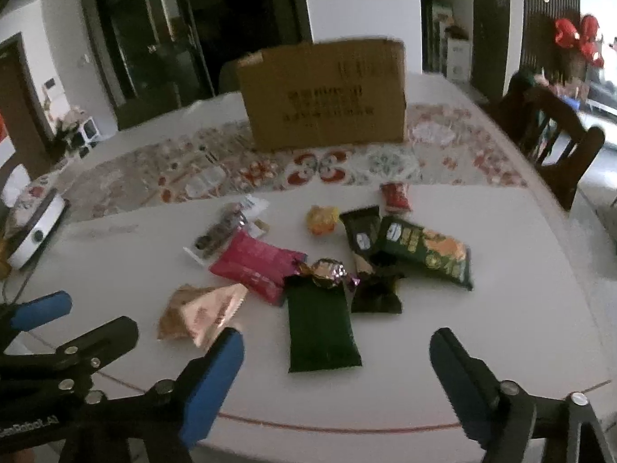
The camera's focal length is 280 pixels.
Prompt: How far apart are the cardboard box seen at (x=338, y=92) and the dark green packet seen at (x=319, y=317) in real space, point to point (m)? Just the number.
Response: 0.295

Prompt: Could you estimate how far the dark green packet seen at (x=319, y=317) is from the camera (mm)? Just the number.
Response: 212

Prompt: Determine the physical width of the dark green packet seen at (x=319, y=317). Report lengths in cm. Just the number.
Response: 4.8

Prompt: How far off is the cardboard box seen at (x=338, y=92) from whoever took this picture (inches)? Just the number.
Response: 13.1

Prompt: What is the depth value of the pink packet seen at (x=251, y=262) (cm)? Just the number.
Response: 24.1

